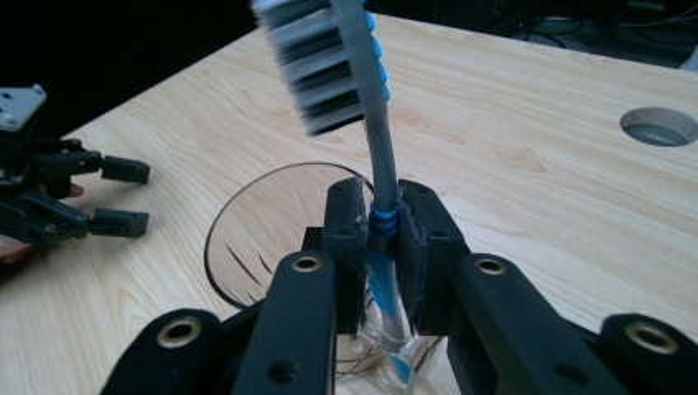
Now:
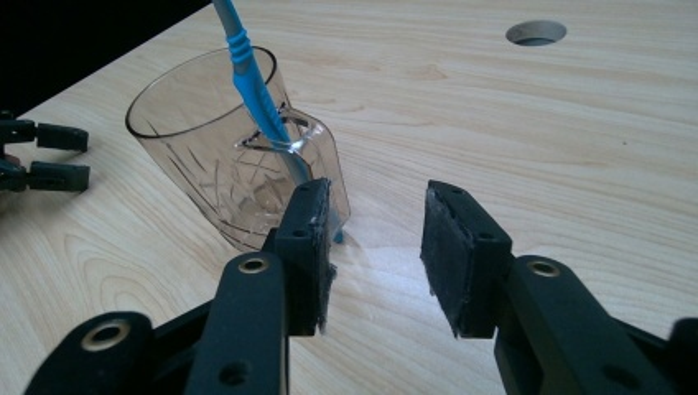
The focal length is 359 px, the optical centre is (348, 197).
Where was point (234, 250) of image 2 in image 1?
hidden
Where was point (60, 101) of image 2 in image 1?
[124, 113]
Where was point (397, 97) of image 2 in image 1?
[485, 187]
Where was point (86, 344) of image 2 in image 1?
on the gripper
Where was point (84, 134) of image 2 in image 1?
[147, 168]
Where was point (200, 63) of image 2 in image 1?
[287, 174]
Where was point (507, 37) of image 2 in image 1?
[621, 123]
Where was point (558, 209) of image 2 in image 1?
out of view
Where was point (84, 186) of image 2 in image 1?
[142, 232]
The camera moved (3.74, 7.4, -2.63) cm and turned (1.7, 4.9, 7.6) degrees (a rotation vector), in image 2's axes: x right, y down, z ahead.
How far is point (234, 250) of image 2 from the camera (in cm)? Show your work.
Same point in image 1: hidden, so can't triangulate
Depth: about 23.1 cm
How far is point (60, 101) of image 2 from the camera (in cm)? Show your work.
Same point in image 1: (124, 113)
Lens distortion: small
Without the rotation = (124, 113) rotated by (-1.7, -4.9, -7.6) degrees = (71, 153)
Disparity in y = 153 - 101 = 52 px
Pixels from centre = 153 - 197 = -44 px
Depth = (focal length * move down - pixels from centre * move ahead) / disparity = (359 * 7.4 - (-44) * (-2.63)) / 52 = (2656.6 - 115.72) / 52 = 2540.88 / 52 = 48.9 cm
